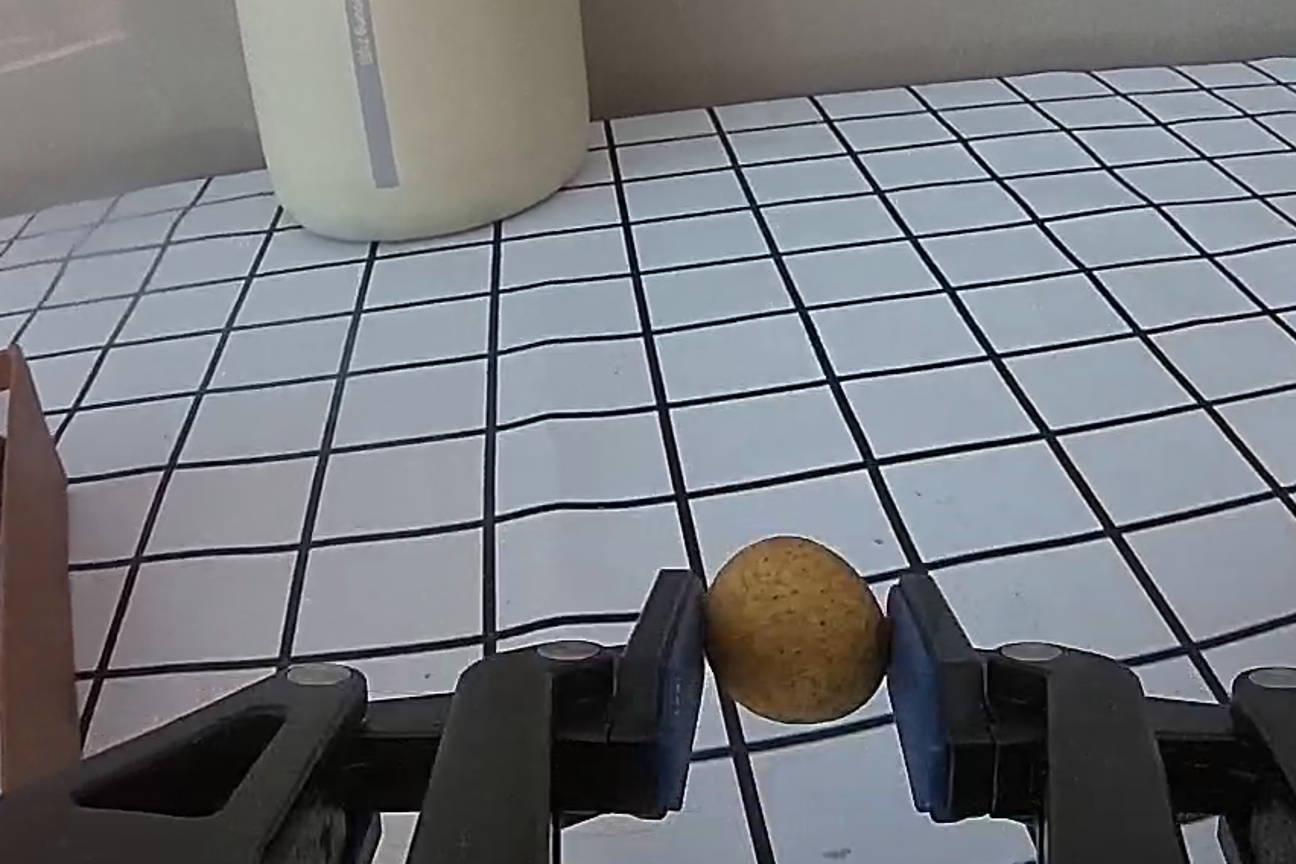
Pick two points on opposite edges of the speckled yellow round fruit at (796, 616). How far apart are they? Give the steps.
True span ~ 2.4 cm
Opposite edges: (796, 539), (796, 723)
Span in the image = 723 - 539 = 184 px
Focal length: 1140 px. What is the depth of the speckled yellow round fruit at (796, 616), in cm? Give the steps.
Depth = focal length * true span / span in the image = 1140 * 2.4 / 184 = 14.9 cm
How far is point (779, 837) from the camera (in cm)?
18.5
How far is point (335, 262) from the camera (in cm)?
38.9
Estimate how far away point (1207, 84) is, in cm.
52.5
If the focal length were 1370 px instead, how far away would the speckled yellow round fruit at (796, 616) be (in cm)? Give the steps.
Depth = focal length * true span / span in the image = 1370 * 2.4 / 184 = 17.9 cm
